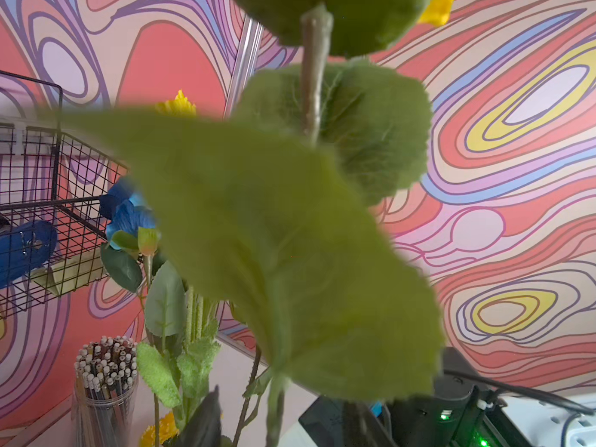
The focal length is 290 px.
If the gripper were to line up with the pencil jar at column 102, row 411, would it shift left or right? Left.
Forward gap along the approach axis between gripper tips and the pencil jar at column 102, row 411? 7.9 inches.
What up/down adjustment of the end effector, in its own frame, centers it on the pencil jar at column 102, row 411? Down 11.5 inches.
